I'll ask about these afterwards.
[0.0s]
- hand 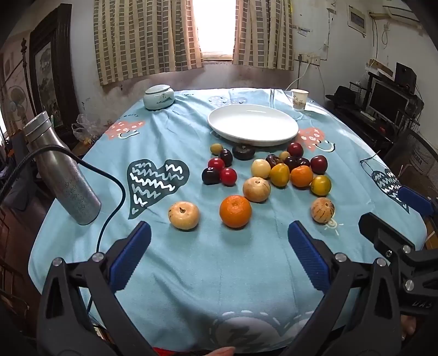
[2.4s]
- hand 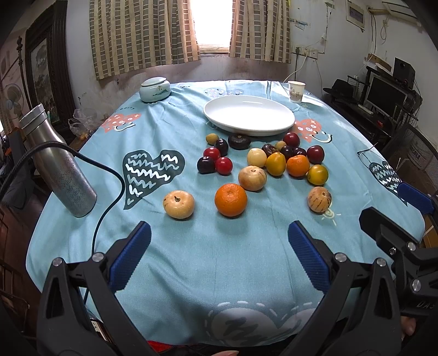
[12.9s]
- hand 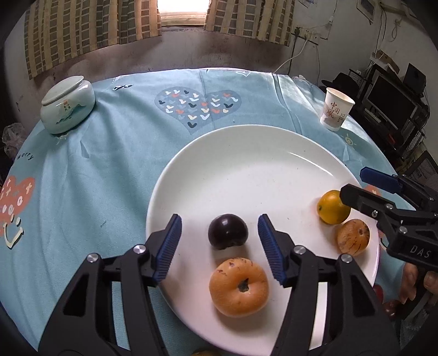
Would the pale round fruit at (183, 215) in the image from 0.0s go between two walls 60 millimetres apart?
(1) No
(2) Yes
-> 2
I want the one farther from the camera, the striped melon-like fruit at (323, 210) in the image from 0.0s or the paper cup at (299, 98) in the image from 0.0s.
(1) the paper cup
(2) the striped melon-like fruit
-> 1
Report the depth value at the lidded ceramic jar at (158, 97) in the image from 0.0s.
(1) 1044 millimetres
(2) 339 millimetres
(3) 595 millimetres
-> 3
